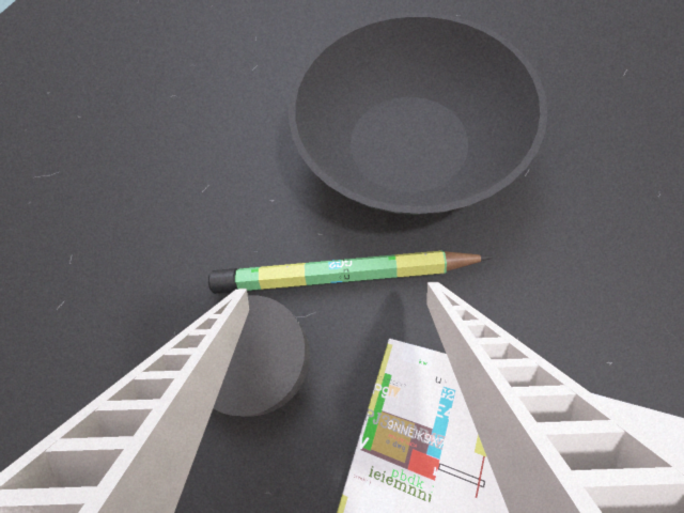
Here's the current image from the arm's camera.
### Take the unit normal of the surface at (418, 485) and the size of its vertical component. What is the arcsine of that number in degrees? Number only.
74

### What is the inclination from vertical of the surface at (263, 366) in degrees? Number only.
90

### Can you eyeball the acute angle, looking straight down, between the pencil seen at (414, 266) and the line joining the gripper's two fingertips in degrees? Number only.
2

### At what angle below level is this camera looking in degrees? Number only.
68

